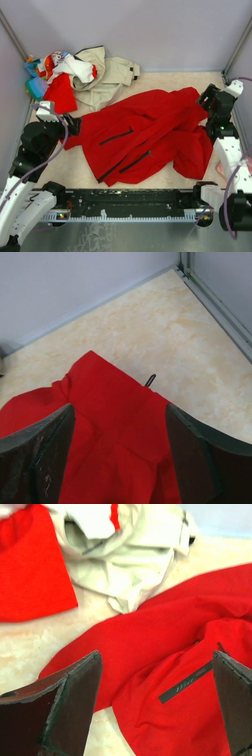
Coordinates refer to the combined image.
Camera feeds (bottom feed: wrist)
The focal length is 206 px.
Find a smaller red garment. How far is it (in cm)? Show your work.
Location: (22, 577)
Edge pixels: (7, 518), (33, 619)
Apparent span = √((33 - 7)² + (619 - 518)²) = 104 px
Physical span ≈ 20.7 cm
Distance = focal length × physical span / apparent span = 206 × 20.7 / 104 = 41.0 cm
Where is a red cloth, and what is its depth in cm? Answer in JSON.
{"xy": [159, 640], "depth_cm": 43.1}
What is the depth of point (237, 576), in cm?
49.2
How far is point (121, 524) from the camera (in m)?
0.49
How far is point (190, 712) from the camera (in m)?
0.37
